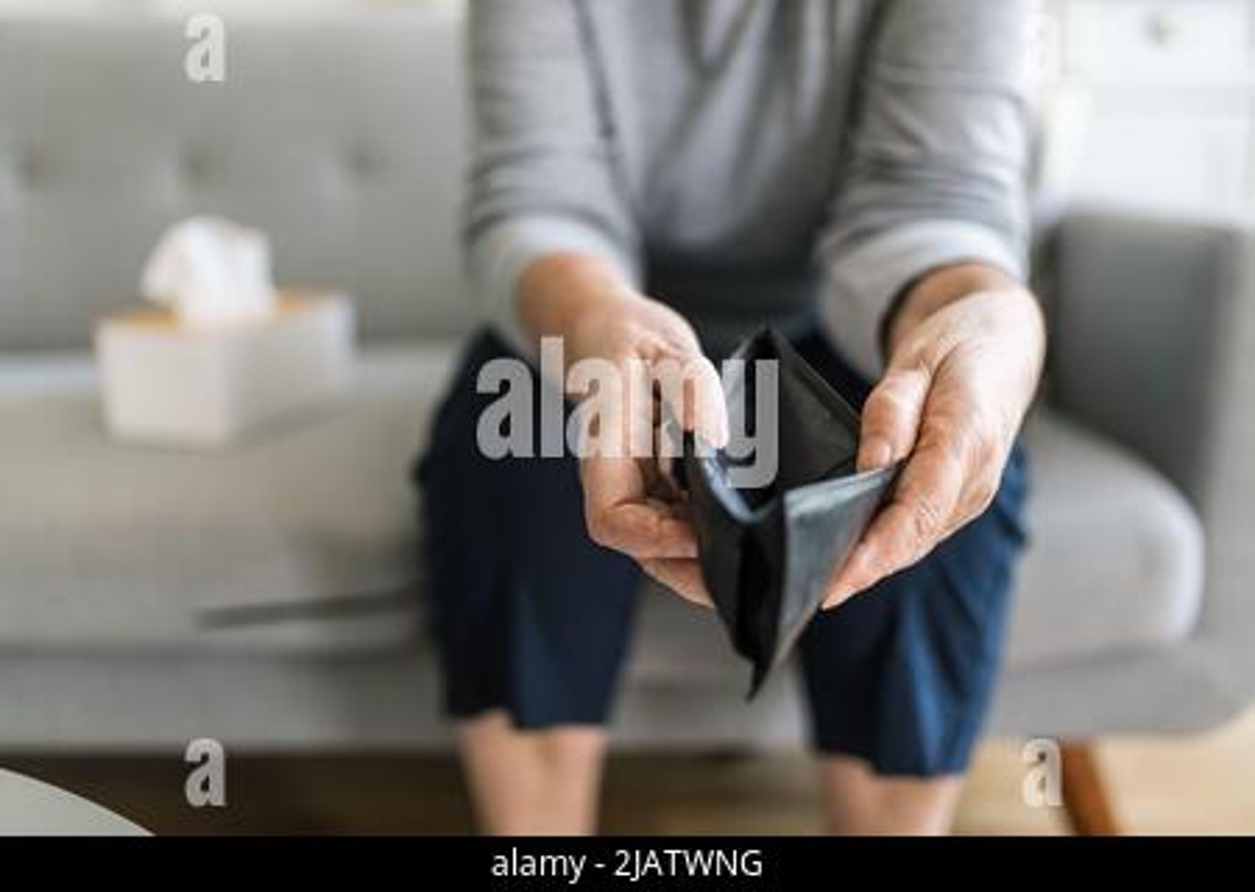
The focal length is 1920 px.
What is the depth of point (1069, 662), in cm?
127.9
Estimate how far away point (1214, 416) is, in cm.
126.2
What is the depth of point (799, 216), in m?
1.27
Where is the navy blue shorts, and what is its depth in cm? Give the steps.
Pixel: (584, 600)
Edge pixels: (428, 550), (997, 662)
Apparent size = sqrt((997 - 428)^2 + (662 - 550)^2) = 580 px
Real size: about 34.6 cm
Depth = focal length * real size / apparent size = 1920 * 34.6 / 580 = 114.5 cm
